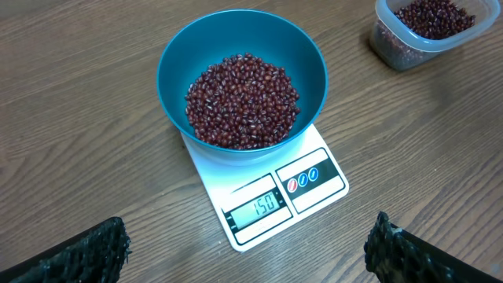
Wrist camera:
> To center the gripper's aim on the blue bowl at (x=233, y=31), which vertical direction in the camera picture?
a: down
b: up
b
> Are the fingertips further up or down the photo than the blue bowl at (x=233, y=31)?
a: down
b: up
a
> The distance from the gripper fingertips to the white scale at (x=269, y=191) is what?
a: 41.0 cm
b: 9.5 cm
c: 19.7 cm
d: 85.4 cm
c
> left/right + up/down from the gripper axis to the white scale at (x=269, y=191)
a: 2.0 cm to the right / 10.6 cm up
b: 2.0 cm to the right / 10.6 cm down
b
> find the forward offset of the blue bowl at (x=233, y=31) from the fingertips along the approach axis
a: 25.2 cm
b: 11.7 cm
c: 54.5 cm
a
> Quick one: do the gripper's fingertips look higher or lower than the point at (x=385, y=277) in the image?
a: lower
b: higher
b
